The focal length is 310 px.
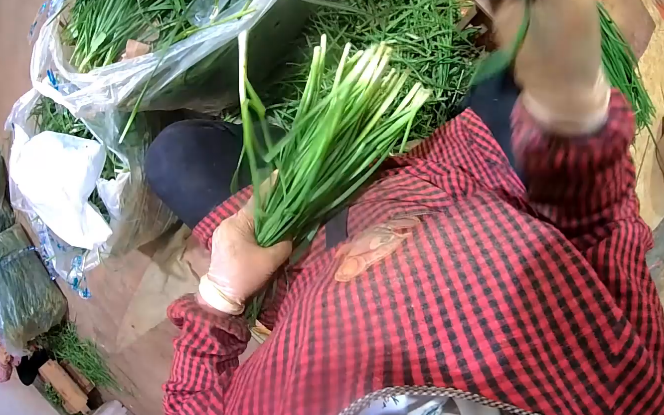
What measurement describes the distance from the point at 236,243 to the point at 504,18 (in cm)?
30.6

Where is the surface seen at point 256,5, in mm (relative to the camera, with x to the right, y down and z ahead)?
(-103, -272, 339)

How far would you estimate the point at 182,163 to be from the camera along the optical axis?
14.03 inches

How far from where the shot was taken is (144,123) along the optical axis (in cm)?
51.7

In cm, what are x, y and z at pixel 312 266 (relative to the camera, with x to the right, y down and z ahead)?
(-2.3, 7.0, 35.8)

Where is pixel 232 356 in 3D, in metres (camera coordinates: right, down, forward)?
(-0.114, 0.176, 0.314)

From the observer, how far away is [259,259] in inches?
12.41

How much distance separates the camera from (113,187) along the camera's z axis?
422mm

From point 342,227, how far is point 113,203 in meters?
0.400

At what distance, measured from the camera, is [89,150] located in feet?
1.392

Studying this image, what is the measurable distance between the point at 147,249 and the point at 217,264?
2.523 ft

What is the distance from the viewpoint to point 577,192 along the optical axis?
7.03 inches

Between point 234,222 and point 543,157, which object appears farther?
point 234,222

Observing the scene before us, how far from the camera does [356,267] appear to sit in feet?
0.829

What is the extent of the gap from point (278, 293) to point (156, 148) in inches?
10.02

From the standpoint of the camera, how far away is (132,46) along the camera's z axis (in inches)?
13.20

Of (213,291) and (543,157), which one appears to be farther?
(213,291)

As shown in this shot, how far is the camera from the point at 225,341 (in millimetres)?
310

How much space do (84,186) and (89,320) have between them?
1.225 meters

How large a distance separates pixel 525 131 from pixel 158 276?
3.544ft
